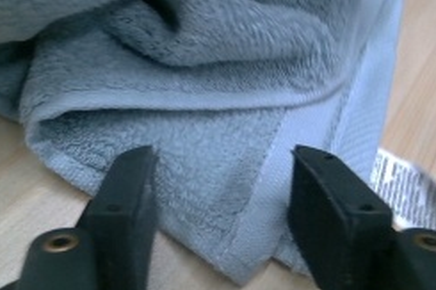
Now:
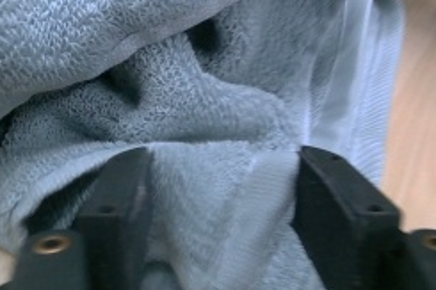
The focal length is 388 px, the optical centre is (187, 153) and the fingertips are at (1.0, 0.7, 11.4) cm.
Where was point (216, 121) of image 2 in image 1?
[247, 49]
